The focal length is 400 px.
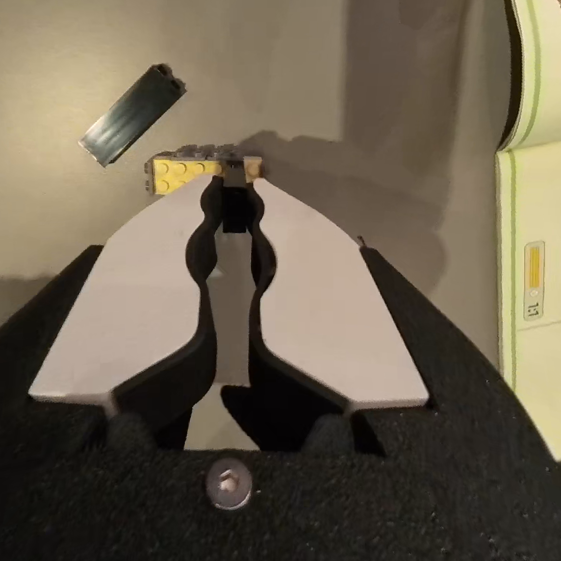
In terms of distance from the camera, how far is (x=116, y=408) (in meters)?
0.064

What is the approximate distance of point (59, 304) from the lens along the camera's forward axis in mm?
76

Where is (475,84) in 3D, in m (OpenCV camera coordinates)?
(0.087, -0.091, 0.177)

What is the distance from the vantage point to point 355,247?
0.321 ft

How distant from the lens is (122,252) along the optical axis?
89mm

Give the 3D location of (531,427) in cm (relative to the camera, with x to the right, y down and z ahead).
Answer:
(3.7, 2.1, 7.0)

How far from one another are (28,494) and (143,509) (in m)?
0.014

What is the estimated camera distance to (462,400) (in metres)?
0.071

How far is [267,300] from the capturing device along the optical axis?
0.272ft

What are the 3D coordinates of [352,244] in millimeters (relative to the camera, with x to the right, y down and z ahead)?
(17, -10, 99)

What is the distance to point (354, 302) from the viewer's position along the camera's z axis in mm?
85

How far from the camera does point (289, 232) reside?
10.0 cm

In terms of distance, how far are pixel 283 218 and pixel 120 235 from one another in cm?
4.2

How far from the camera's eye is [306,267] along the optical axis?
91mm

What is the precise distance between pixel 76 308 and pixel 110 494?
0.037 metres
